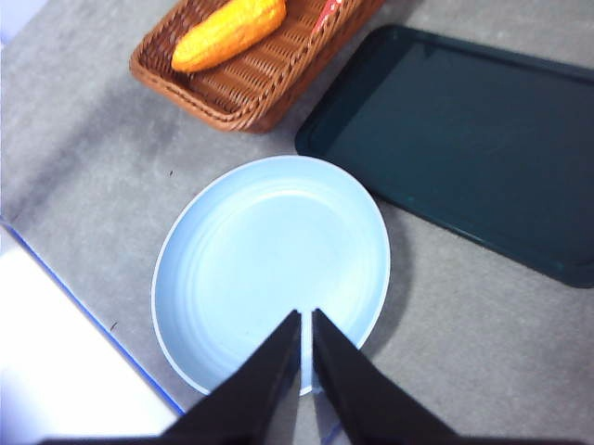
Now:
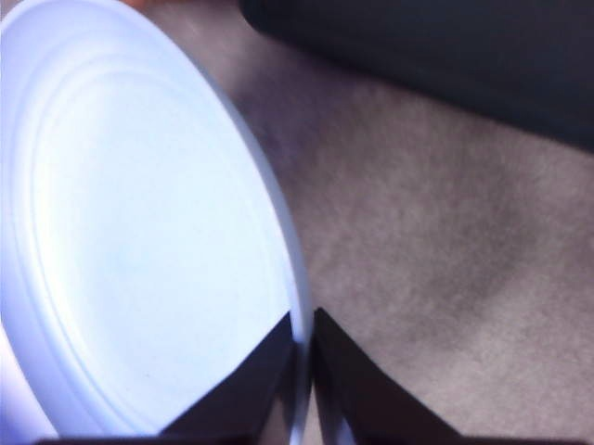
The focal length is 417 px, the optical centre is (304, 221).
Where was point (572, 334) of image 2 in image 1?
[506, 387]
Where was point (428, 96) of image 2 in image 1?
[414, 213]
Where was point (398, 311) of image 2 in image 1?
[380, 362]
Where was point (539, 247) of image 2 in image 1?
[484, 321]
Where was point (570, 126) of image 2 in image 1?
[504, 242]
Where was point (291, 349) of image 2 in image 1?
on the gripper
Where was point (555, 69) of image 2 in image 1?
[496, 207]
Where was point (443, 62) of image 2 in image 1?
[425, 193]
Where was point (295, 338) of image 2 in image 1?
on the gripper
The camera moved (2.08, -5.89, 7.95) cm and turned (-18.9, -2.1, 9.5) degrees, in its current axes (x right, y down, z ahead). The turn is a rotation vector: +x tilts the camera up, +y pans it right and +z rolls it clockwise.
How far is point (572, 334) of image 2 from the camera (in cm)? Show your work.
Match in image 1: (506, 387)
Lens distortion: small
With the camera's turn undone = (506, 387) rotated by (18.9, 2.1, -9.5) degrees = (525, 209)
Parallax in y = 209 − 334 = -125 px
Pixels from centre = 209 − 221 = -12 px
Depth = (focal length × move down − pixels from centre × move ahead) ÷ parallax = (417 × (-5.89) − (-12) × 7.95) ÷ (-125) = (-2456.13 − (-95.4)) ÷ (-125) = -2360.73 ÷ (-125) = 18.9 cm
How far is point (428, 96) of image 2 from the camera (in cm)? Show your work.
Match in image 1: (414, 213)
Lens distortion: small
With the camera's turn undone = (414, 213) rotated by (18.9, 2.1, -9.5) degrees = (424, 47)
Parallax in y = 47 − 96 = -49 px
Pixels from centre = 47 − 221 = -174 px
Depth = (focal length × move down − pixels from centre × move ahead) ÷ parallax = (417 × (-5.89) − (-174) × 7.95) ÷ (-49) = (-2456.13 − (-1383.3)) ÷ (-49) = -1072.83 ÷ (-49) = 21.9 cm
